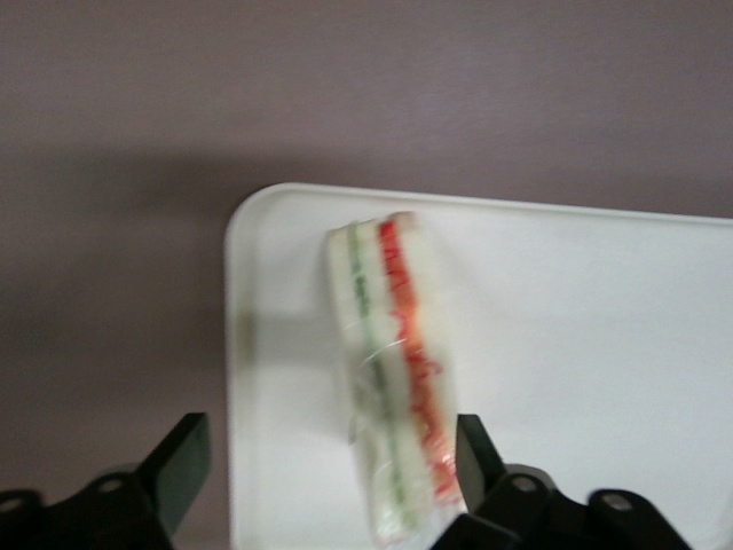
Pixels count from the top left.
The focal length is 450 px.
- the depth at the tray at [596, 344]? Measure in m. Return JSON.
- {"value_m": 0.282}
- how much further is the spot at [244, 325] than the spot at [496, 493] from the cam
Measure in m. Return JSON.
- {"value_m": 0.150}
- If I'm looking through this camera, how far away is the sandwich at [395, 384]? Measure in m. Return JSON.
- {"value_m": 0.207}
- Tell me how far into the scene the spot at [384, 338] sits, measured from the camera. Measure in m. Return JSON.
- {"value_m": 0.210}
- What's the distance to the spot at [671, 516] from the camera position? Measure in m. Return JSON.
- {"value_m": 0.330}
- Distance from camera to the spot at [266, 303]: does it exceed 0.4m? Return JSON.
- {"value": false}
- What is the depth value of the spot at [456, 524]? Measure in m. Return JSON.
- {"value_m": 0.086}
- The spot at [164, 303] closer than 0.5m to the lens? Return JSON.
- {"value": true}
